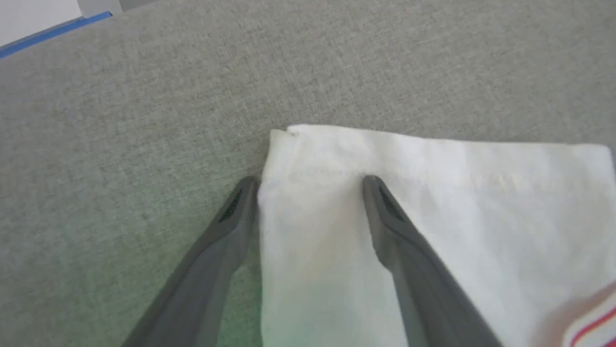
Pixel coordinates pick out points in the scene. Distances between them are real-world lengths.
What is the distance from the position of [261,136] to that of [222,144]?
0.052 feet

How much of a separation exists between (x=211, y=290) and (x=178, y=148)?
60 millimetres

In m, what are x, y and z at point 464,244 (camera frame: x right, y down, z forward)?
(0.058, 0.026, 0.103)

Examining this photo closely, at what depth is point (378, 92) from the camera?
0.107m

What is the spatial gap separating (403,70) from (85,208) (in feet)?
0.452

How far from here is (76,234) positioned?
0.319 feet

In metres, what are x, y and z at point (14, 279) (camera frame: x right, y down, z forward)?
(-0.106, 0.038, 0.091)

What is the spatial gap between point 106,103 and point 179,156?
35mm

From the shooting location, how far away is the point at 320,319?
95 millimetres

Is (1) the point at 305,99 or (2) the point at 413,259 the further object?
(1) the point at 305,99

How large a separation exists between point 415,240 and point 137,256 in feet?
0.315

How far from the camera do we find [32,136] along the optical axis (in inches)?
3.89

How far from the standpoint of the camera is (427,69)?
0.381 ft

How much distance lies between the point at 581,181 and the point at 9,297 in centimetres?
21.7

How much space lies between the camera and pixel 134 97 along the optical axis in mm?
104

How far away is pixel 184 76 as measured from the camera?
0.107 metres

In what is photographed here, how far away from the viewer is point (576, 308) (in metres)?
0.101

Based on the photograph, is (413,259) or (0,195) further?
(0,195)

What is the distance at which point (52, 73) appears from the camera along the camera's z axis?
0.101m

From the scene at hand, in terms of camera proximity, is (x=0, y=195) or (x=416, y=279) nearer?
(x=416, y=279)

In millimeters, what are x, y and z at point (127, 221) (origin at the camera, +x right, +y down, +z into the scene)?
(-68, 18, 101)
